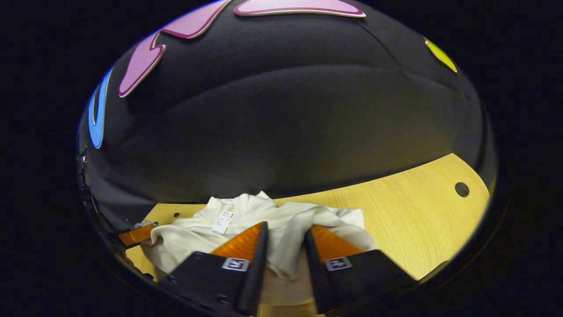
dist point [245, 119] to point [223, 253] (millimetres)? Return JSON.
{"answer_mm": 156}
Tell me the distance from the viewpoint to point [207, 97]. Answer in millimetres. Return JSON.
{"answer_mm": 133}
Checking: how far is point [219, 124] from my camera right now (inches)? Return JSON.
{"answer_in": 6.3}
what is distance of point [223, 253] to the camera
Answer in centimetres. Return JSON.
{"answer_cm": 7.6}
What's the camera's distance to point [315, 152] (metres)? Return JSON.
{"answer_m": 0.194}
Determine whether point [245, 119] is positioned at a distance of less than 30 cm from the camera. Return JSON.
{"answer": true}
